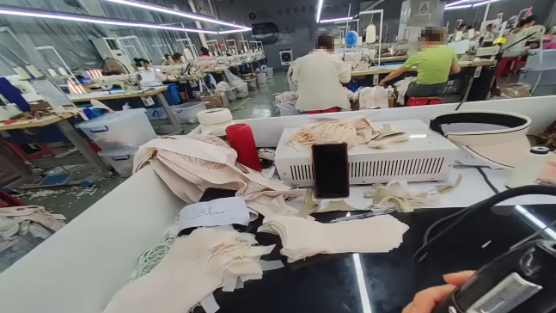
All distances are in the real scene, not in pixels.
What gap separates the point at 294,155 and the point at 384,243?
12.69 inches

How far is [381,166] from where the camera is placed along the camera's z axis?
59.2cm

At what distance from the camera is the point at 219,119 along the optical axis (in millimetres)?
801

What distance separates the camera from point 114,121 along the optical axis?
7.820 feet

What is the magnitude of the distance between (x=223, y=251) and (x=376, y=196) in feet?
1.122

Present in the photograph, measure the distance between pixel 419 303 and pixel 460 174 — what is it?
1.765 ft

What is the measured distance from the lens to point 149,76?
11.175ft

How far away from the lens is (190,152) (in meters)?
0.584

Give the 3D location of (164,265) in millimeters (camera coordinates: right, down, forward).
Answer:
(-176, 219, 382)

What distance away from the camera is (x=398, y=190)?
1.766ft

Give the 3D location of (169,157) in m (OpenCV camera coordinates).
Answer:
(-0.211, 0.005, 0.558)

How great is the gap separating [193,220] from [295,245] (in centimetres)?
21.7

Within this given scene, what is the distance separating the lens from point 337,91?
9.039 ft

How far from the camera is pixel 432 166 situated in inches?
22.97

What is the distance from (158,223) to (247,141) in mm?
335

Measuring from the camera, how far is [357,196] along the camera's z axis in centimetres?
57.0

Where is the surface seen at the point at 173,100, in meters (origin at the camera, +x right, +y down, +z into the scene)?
(-1.266, -0.853, 3.699)
